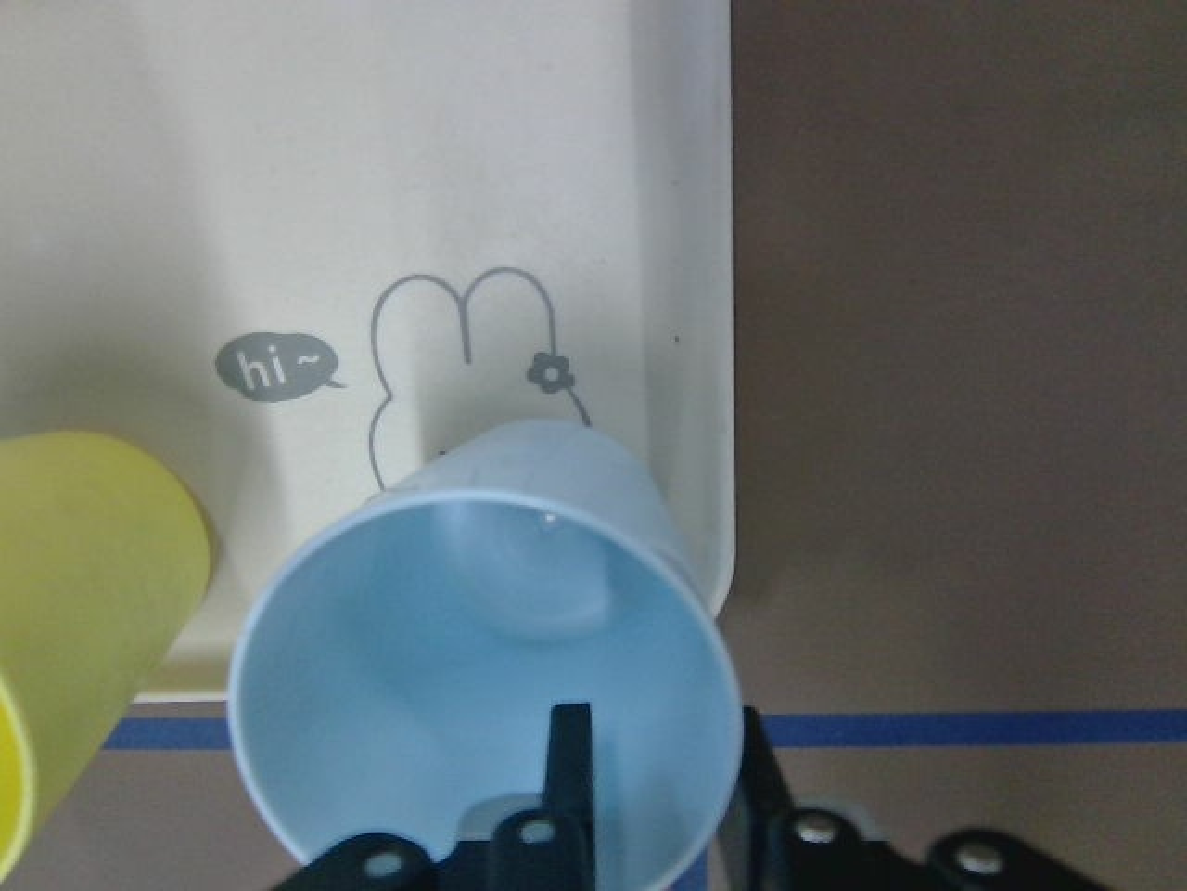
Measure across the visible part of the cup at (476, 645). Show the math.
Real size ≈ 7.5 cm
Opposite edges: (245, 624), (733, 670)
Apparent size = √((733 − 245)² + (670 − 624)²) = 490 px
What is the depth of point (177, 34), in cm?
17.9
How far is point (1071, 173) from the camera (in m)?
0.182
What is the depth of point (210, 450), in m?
0.205
